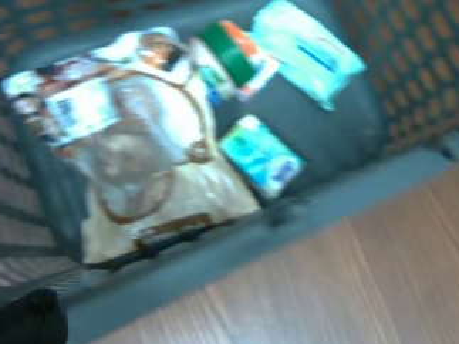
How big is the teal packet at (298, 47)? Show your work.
Physical size ~ 12.4 cm
Edge pixels: (258, 12), (344, 86)
Size in the image = sqrt((344 - 258)**2 + (86 - 12)**2) = 113 px
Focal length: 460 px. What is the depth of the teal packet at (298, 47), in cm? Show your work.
Distance = focal length * physical size / size in the image = 460 * 12.4 / 113 = 50.5 cm
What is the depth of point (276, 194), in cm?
44.6
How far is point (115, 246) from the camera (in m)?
0.398
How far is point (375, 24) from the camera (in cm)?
48.9
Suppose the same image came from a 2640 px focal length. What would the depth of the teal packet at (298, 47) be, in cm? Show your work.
Distance = focal length * physical size / size in the image = 2640 * 12.4 / 113 = 289.7 cm
